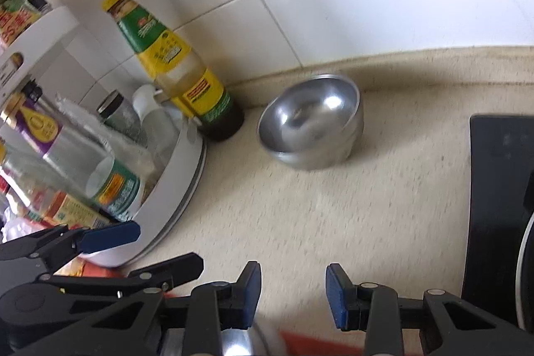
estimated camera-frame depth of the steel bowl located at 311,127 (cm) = 32.7
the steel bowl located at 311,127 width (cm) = 10.4
